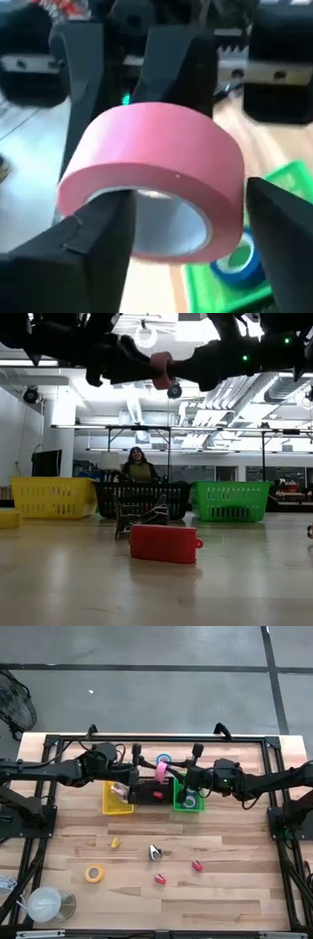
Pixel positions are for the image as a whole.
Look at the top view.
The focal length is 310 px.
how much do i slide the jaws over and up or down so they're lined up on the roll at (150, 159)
left: 15 millimeters / up: 23 millimeters
